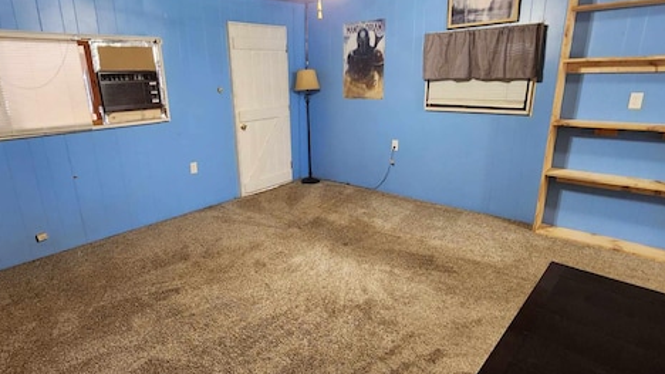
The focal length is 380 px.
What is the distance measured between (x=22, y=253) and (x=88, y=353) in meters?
1.56

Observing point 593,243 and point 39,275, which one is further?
point 593,243

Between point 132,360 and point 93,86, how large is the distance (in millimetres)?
2361

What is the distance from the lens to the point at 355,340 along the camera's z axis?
2.10 m

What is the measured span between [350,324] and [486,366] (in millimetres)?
1270

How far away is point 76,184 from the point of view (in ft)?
10.3

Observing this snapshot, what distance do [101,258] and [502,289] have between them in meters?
3.06

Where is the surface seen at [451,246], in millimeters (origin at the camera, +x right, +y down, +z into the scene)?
(982, 503, 3266)

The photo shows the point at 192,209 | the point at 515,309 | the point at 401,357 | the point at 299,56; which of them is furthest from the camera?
the point at 299,56

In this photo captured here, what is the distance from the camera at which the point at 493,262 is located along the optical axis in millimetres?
2998

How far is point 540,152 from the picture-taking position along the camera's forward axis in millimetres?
3540

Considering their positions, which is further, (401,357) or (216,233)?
(216,233)

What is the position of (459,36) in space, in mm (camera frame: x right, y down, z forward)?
(1175, -1405, 3702)

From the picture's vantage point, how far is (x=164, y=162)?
3.77 metres

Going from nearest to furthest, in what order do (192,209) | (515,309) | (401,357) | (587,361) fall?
(587,361) < (401,357) < (515,309) < (192,209)

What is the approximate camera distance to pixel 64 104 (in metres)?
2.98

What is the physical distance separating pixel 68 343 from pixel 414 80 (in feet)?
12.3

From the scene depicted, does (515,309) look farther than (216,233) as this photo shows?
No

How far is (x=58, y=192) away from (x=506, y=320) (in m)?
3.47

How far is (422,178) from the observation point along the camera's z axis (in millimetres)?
4352

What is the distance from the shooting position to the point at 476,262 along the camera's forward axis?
9.83 feet

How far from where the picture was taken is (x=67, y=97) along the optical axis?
9.81 ft

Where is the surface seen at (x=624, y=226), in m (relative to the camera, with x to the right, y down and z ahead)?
(2.38, 0.33, 3.29)
